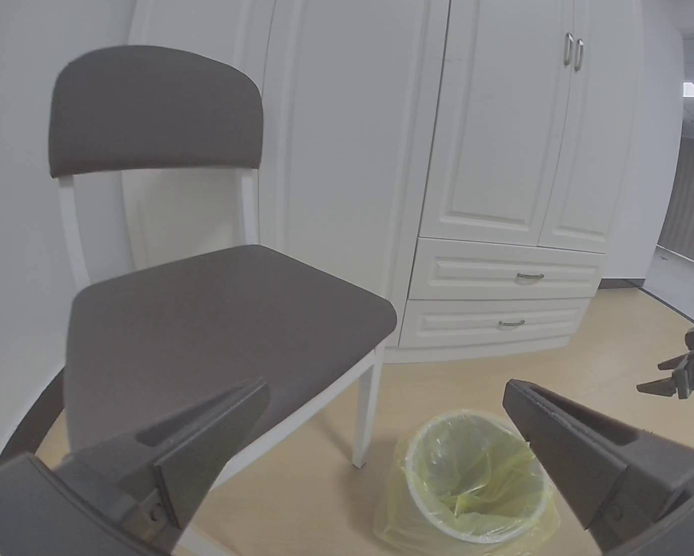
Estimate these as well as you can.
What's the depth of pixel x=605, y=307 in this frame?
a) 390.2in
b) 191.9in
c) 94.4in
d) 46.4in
d
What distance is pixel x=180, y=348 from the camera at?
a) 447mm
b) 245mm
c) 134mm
b
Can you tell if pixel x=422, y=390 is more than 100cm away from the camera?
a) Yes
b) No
b
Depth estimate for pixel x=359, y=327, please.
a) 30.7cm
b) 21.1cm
a
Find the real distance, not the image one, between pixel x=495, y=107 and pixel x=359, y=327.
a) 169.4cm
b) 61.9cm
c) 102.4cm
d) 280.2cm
b
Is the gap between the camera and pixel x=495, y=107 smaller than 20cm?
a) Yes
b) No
b
